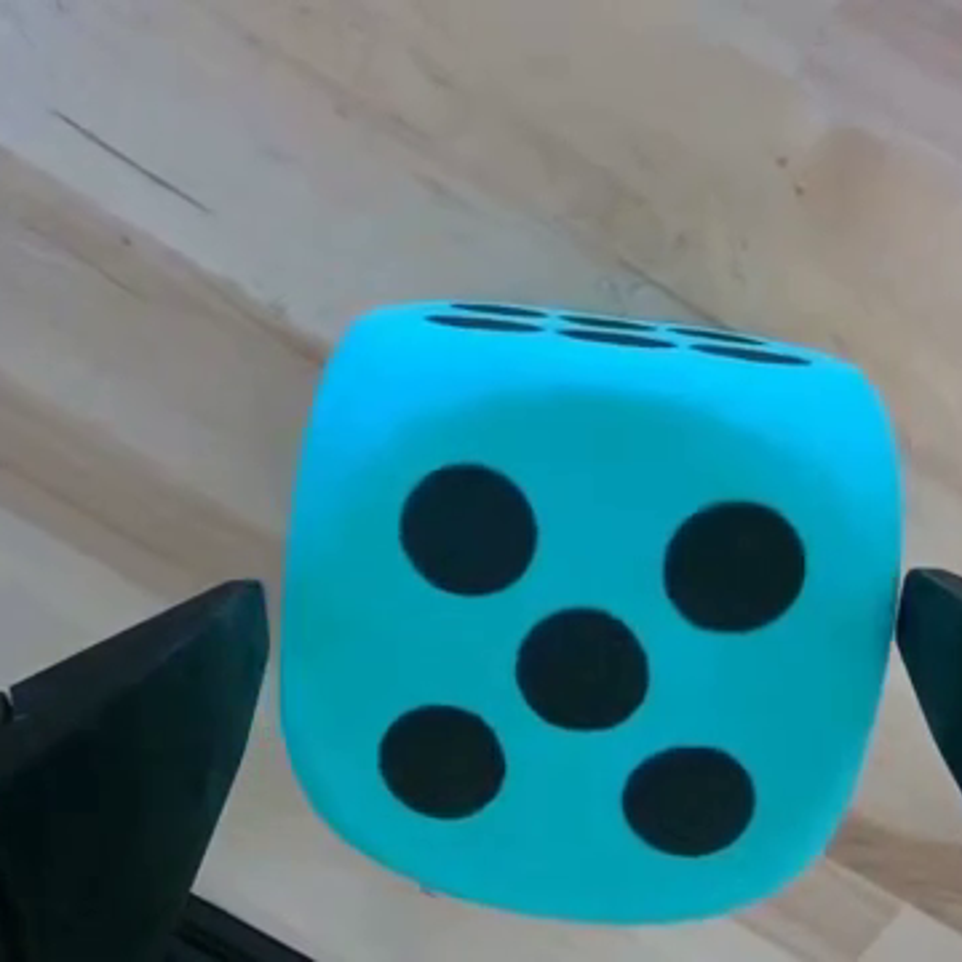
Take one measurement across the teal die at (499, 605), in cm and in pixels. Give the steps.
Real size ≈ 7.4 cm
Edges: (286, 580), (886, 652)
Size in pixels = √((886 − 286)² + (652 − 580)²) = 604 px
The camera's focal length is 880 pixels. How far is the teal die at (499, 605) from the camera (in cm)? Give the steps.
Depth = focal length × real size ÷ size in pixels = 880 × 7.4 ÷ 604 = 10.8 cm
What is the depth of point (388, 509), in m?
0.105
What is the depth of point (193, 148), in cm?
17.9
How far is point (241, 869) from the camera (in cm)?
21.9
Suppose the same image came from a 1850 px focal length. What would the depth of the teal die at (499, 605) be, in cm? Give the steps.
Depth = focal length × real size ÷ size in pixels = 1850 × 7.4 ÷ 604 = 22.7 cm
